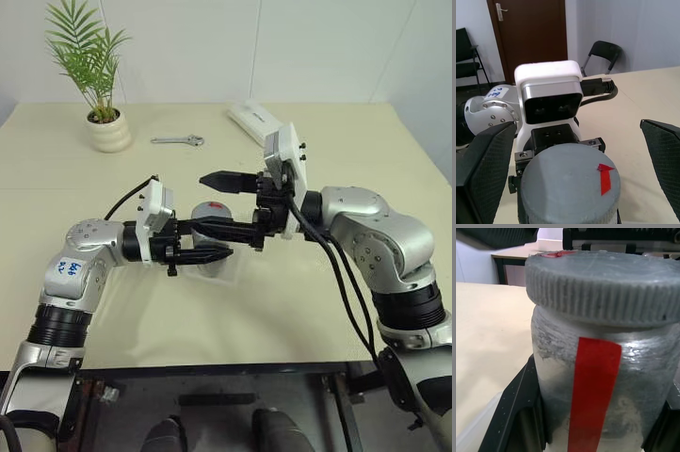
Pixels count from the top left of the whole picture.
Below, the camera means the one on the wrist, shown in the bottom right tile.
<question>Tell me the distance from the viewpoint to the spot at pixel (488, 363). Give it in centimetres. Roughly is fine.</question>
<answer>28 centimetres</answer>
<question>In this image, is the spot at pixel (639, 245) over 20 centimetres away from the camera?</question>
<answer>No</answer>
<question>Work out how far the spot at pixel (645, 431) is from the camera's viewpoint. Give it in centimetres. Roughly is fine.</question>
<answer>6 centimetres</answer>
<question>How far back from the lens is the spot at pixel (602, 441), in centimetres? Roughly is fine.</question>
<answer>6 centimetres</answer>
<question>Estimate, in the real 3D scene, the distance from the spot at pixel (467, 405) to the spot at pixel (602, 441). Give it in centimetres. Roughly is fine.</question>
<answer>21 centimetres</answer>
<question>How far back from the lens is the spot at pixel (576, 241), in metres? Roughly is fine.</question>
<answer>0.10 metres</answer>
